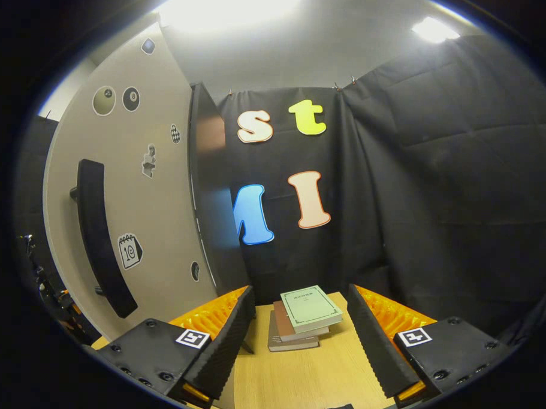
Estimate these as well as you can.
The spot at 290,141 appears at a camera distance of 85.6 cm.
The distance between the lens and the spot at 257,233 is 82.7 cm.
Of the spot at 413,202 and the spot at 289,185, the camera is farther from the spot at 289,185.
